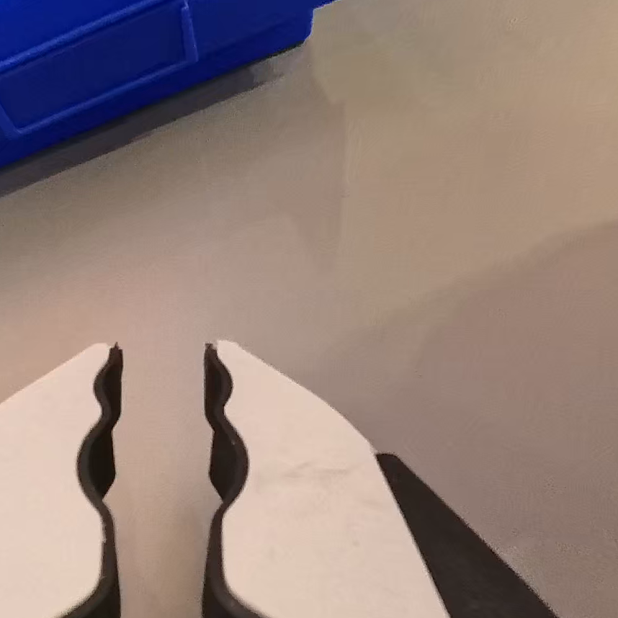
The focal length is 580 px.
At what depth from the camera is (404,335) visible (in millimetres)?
201

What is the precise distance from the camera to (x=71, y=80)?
0.21m

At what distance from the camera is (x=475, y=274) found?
0.701 feet

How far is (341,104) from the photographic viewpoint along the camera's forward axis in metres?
0.26

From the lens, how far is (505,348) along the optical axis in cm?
19.9

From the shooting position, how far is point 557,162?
0.24 m
